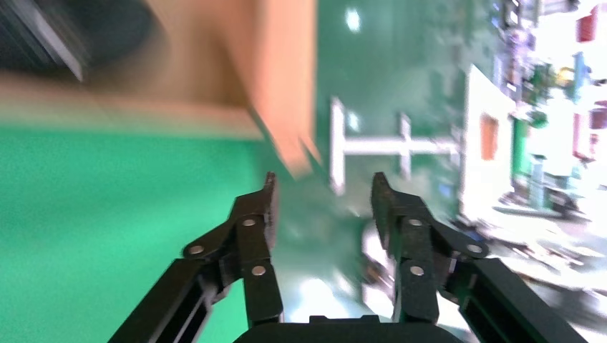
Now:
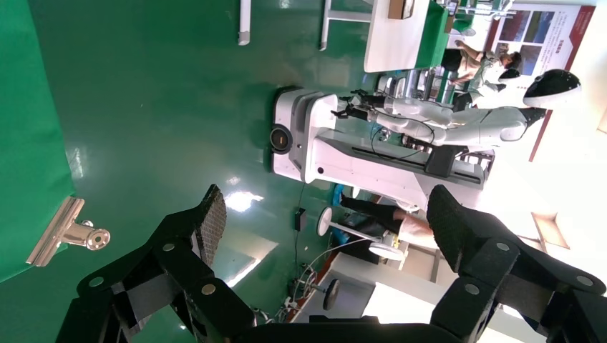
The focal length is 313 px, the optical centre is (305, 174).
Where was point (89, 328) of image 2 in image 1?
on the gripper
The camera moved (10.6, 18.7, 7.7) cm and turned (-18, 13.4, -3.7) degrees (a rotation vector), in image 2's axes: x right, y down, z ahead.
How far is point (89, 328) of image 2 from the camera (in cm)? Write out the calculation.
In image 1: it moves with the camera, so can't triangulate
Estimated depth ≈ 7.3 cm
